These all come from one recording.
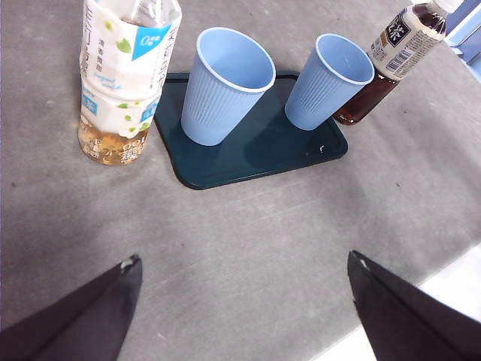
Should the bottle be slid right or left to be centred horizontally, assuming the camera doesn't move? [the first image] left
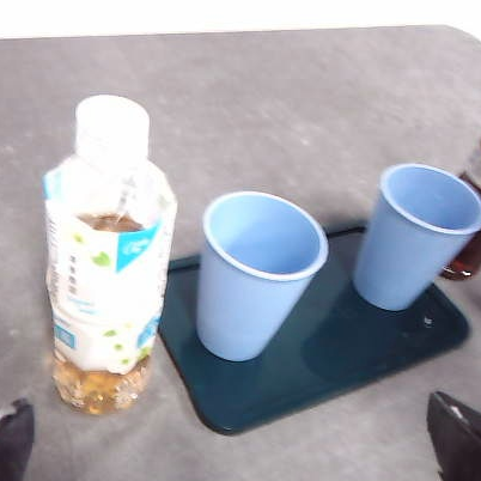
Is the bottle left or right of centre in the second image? left
